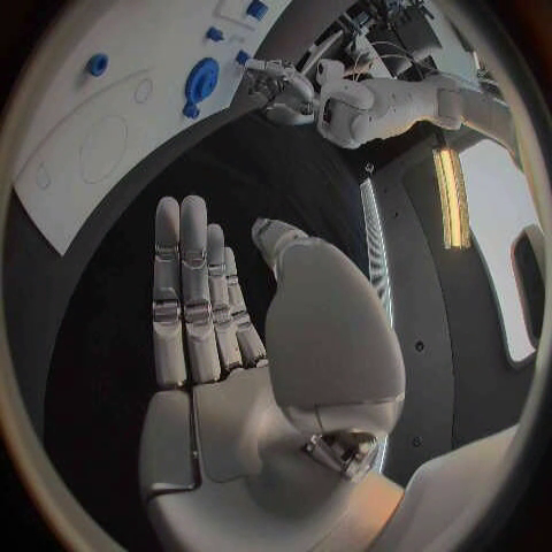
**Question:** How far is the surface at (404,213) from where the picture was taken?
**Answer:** around 1372 millimetres

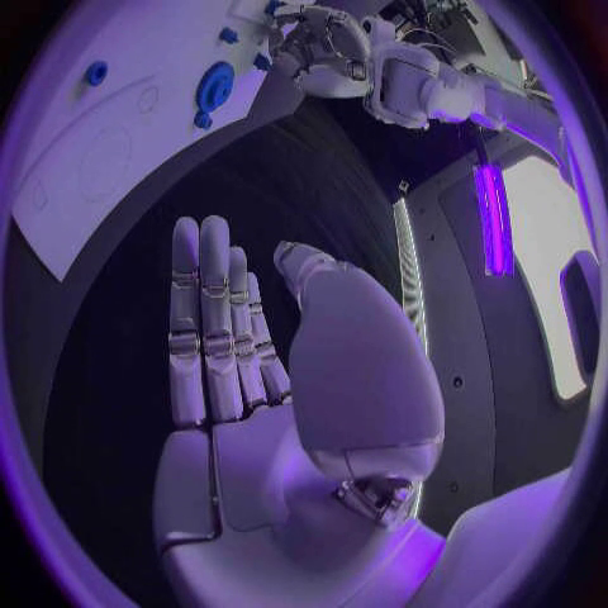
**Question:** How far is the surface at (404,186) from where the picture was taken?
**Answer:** around 2186 millimetres

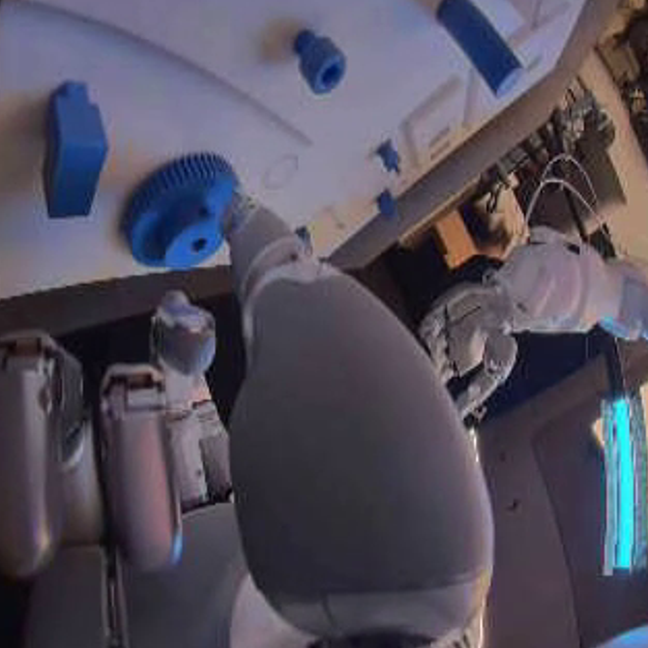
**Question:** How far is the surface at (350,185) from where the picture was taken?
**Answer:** around 236 millimetres

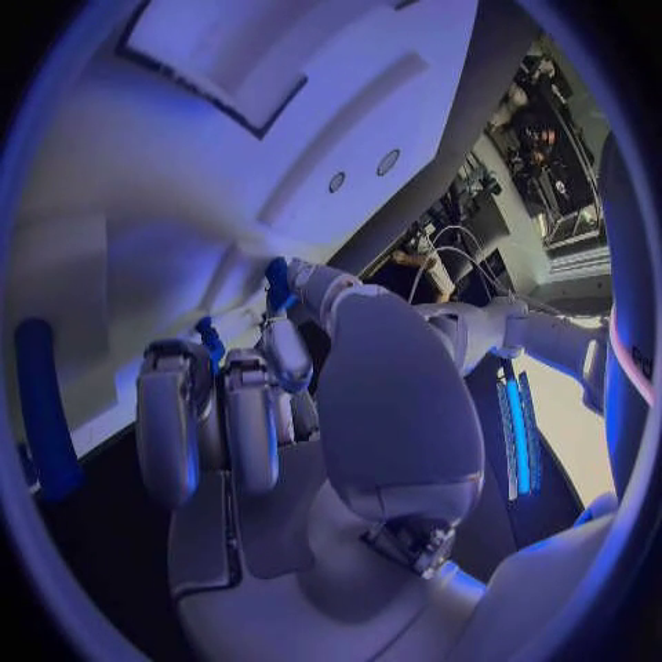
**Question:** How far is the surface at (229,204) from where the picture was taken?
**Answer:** around 70 millimetres

